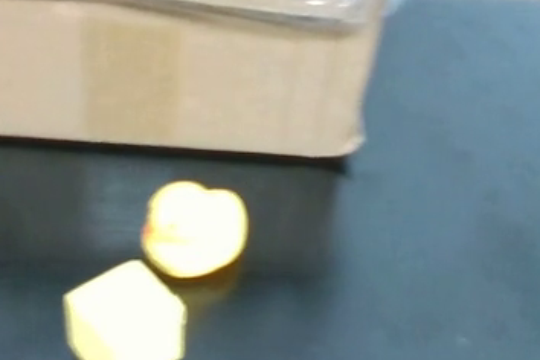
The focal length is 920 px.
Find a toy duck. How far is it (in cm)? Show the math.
Pixel: (194, 232)
Endpoints: (146, 221), (244, 244)
Apparent span = √((244 − 146)² + (244 − 221)²) = 101 px
True span ≈ 5.1 cm
Distance from the camera = focal length × true span / apparent span = 920 × 5.1 / 101 = 46.5 cm
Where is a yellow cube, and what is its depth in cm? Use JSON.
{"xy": [124, 316], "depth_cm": 38.8}
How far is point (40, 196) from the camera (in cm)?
49.8
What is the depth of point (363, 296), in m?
0.450
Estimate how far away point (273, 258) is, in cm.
46.8
